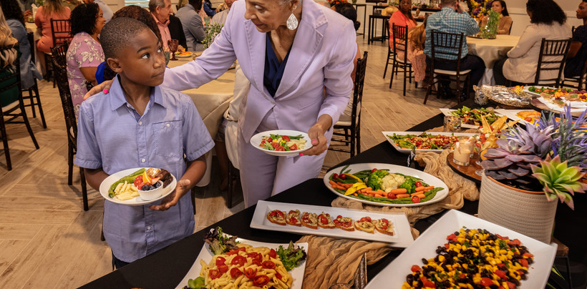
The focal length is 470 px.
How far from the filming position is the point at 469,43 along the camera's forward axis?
234 inches

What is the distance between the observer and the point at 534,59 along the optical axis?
544 cm

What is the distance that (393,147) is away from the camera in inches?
83.7

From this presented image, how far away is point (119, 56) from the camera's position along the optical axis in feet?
4.48

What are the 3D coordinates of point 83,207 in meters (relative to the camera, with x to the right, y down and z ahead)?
(-1.46, 0.44, 3.14)

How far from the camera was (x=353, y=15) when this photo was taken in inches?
251

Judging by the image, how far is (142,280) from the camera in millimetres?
1114

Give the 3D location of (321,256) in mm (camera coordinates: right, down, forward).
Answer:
(73, 299, 1258)

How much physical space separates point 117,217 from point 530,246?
49.0 inches

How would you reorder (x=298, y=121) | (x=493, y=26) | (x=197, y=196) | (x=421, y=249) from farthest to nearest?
(x=493, y=26) > (x=197, y=196) > (x=298, y=121) > (x=421, y=249)

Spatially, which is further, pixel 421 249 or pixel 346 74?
pixel 346 74

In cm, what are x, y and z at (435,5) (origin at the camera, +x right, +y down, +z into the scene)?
(316, -313, 1068)

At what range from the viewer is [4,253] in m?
2.56

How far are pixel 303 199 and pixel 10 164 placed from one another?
3116 mm

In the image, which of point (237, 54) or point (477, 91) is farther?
point (477, 91)

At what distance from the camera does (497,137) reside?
1.86m

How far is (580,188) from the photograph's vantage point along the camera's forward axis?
1175 millimetres

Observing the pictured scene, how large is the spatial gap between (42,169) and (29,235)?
1.13 metres

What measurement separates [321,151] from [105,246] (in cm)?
172

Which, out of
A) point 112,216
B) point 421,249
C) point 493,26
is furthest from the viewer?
point 493,26

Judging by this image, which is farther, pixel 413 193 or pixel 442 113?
pixel 442 113

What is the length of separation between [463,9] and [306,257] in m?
6.79

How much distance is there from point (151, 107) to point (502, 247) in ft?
3.58
